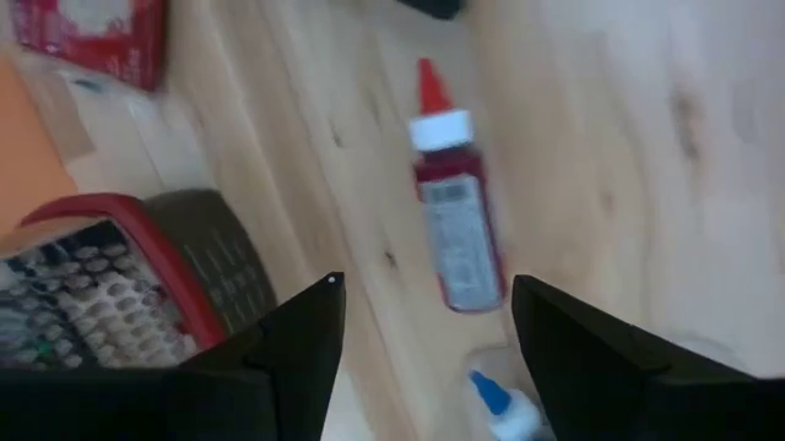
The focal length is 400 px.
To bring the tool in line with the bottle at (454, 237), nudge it right.
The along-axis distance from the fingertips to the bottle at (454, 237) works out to 3.0 inches.
